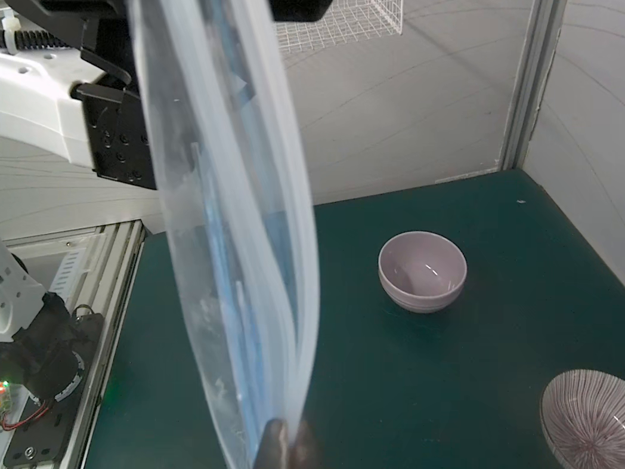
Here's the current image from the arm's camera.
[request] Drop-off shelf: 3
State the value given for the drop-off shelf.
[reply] Shelf 3
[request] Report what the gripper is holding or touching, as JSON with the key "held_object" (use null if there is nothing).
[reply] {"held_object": "translucent plastic bag or sheet with bluish streaks"}
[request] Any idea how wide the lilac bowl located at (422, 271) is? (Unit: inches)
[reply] Probably around 5 inches.
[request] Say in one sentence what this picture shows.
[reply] A gripper holds up a translucent piece of plastic over a dark green table with two bowls on it.
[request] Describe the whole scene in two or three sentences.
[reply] A see-through, bluish plastic item hangs in front of the camera above a dark green work surface. A pale lilac bowl sits on the right side of the table, and a striped bowl is partly cut off at the right edge. White and black robot parts are on the left, with pale panels and part of a white wire basket in the background.
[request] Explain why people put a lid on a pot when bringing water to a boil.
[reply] A lid traps heat and steam, so the water boils faster.
